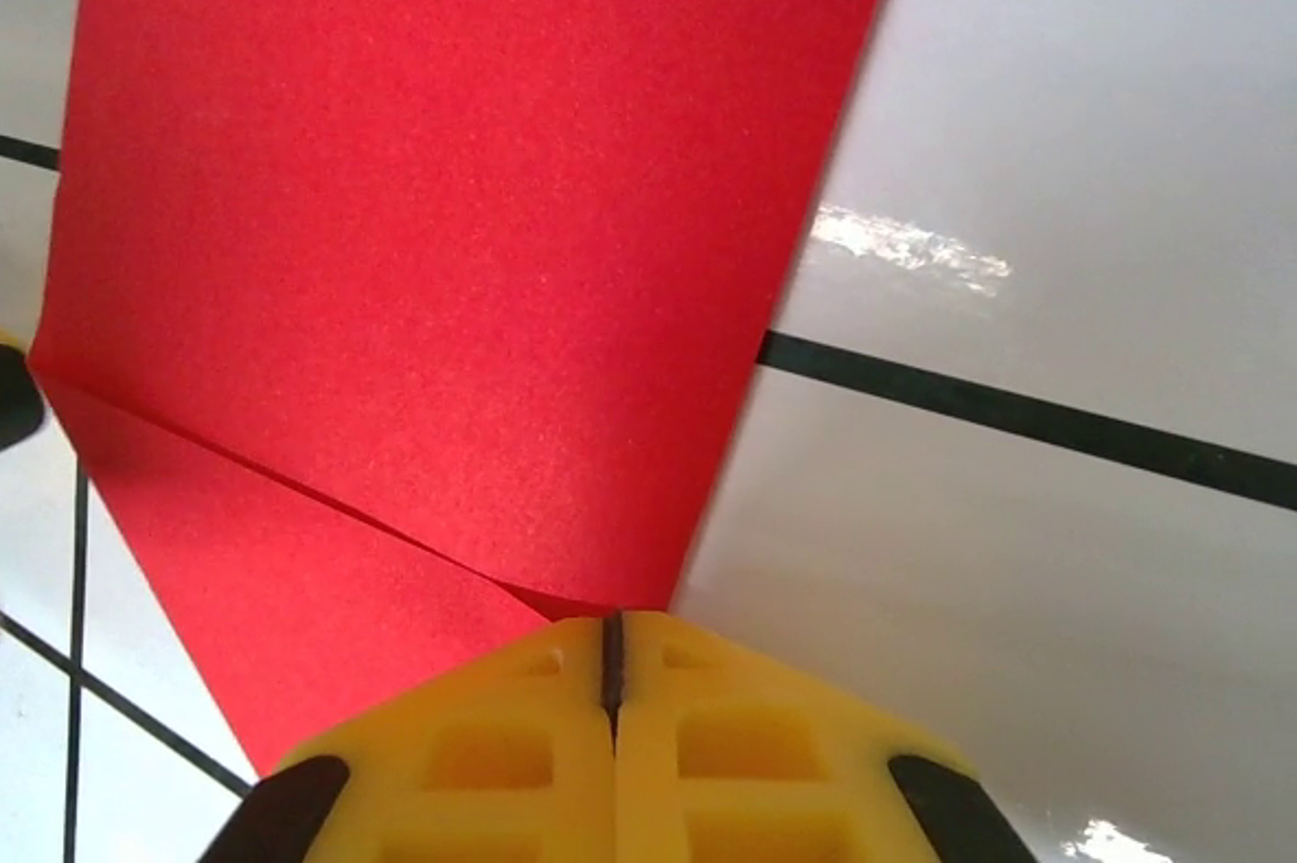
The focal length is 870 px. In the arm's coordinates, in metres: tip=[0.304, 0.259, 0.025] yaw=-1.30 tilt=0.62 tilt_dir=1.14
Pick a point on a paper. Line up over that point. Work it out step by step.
Paper: at (465, 206)
Spot straight below the gripper: (666, 622)
Gap right in the picture ≈ -0.027 m
Gap up in the picture ≈ 0.051 m
Picture right, in the arm's axes = (cos(yaw), sin(yaw)) = (cos(-1.30), sin(-1.30)) = (0.267, -0.964)
Picture up, in the arm's axes = (-sin(yaw), cos(yaw)) = (0.964, 0.267)
Move = gap right × picture right + gap up × picture up = -0.027 × (0.267, -0.964) + 0.051 × (0.964, 0.267) = (0.042, 0.040) m
Target = tip + move = (0.304, 0.259) + (0.042, 0.040) = (0.346, 0.299) m
Distance to move = √(0.042² + 0.040²) = 0.058 m
Lined up to begin with (within 0.02 m)? 0.058 ≥ 0.02, so no
